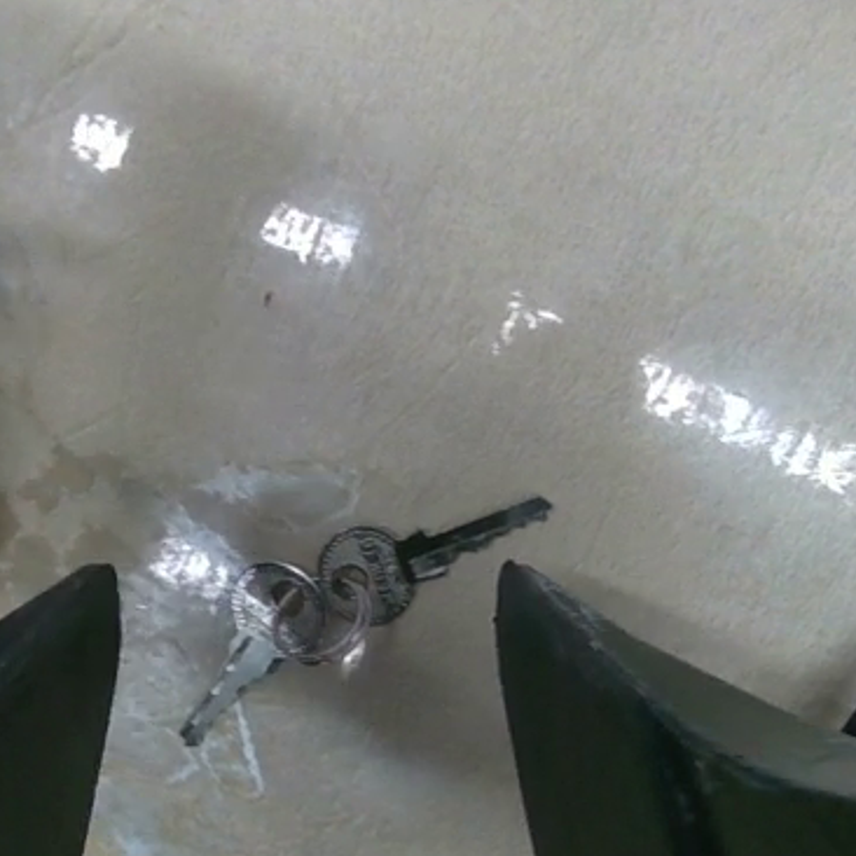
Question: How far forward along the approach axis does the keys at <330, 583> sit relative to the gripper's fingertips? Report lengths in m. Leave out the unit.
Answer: 0.015

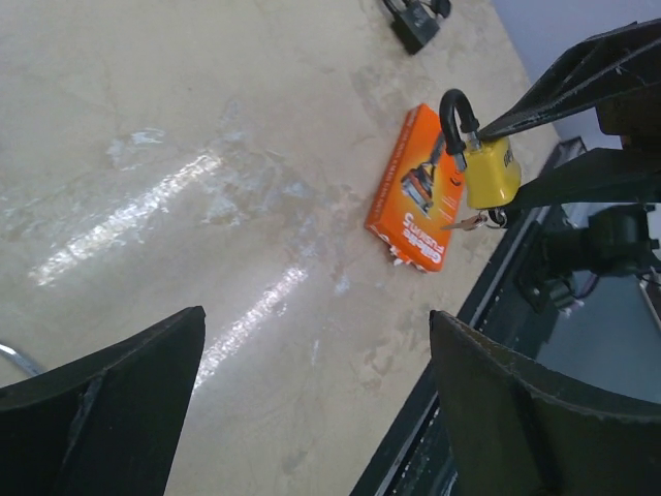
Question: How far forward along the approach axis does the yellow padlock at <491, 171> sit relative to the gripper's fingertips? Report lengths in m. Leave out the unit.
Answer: 0.107

